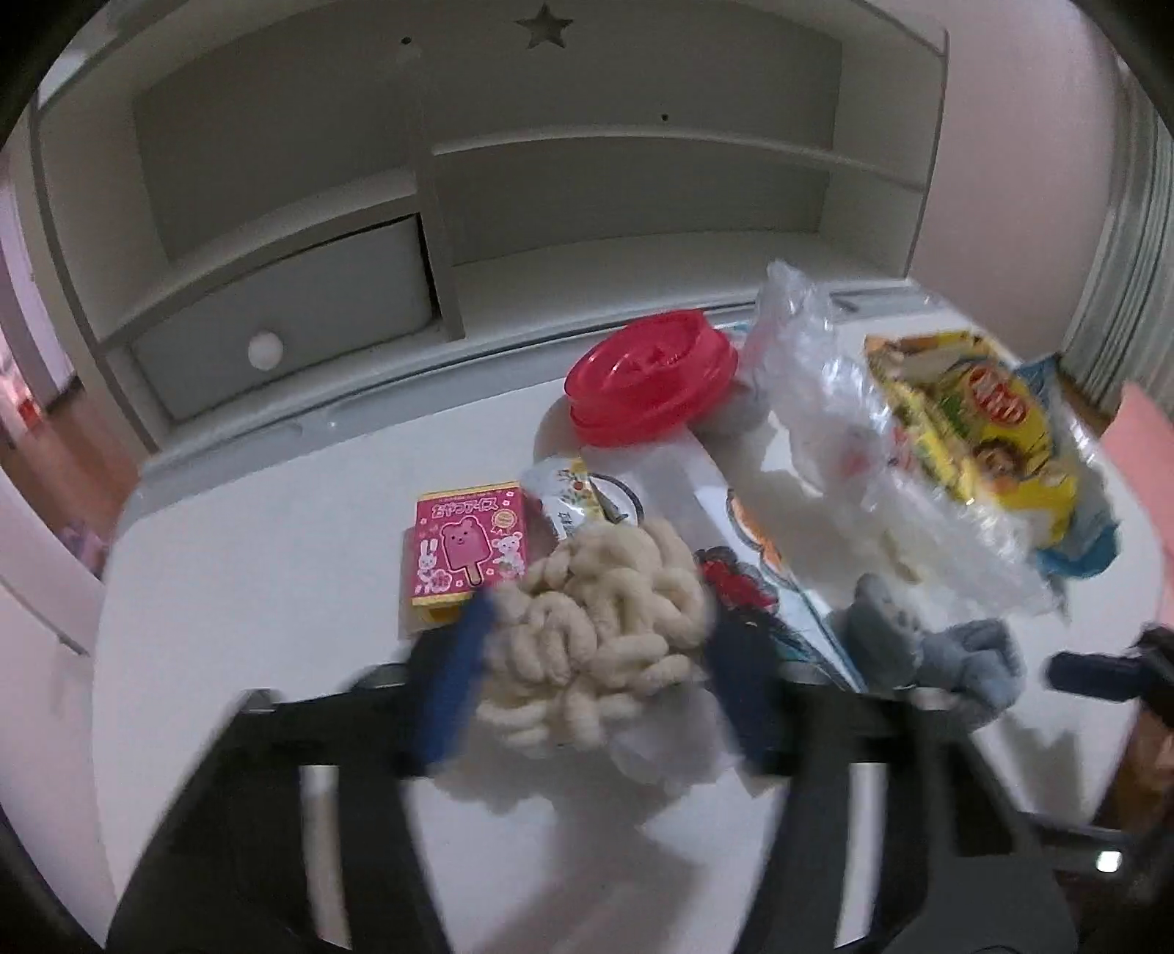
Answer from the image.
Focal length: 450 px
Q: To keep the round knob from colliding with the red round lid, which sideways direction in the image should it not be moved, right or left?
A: Right.
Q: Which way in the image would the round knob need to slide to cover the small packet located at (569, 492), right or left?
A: Right.
